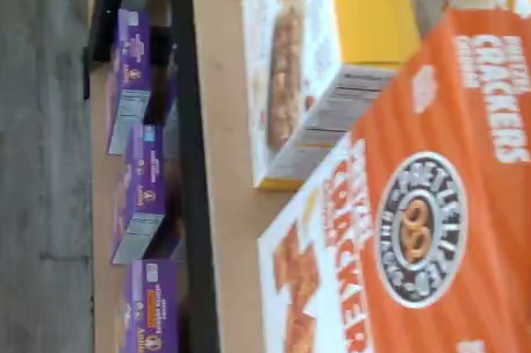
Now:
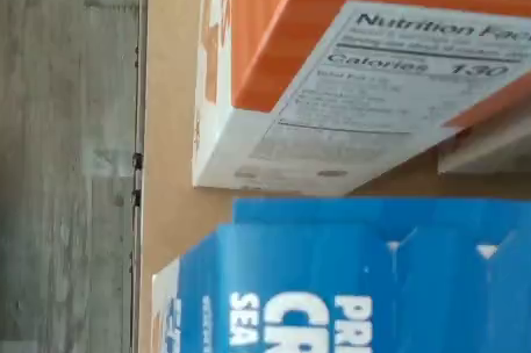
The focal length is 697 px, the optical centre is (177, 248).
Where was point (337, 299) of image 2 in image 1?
out of view
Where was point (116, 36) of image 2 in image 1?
[69, 286]
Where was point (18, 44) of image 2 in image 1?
out of view
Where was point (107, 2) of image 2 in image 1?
[60, 255]
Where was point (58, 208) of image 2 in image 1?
out of view
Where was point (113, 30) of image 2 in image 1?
[66, 280]
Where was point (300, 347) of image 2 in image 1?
out of view
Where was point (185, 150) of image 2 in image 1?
out of view
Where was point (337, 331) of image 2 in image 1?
out of view
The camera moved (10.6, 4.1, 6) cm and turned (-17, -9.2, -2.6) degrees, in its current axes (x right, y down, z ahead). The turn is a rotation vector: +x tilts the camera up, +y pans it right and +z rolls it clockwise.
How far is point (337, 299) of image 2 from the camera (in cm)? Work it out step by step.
Match in image 1: out of view, so can't triangulate
Depth by eye ≈ 11.2 cm
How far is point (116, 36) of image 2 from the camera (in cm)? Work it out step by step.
Match in image 1: (69, 286)
Lens distortion: small
Corrected for the turn = (69, 286) rotated by (17, 9.2, 2.6) degrees = (184, 74)
Parallax in x = 184 − 116 = 68 px
Pixels from centre = 184 − 177 = 7 px
Depth = (focal length × move right − pixels from centre × move ahead) / parallax = (697 × 10.6 − 7 × 6) / 68 = (7388.2 − 42) / 68 = 7346.2 / 68 = 108.0 cm
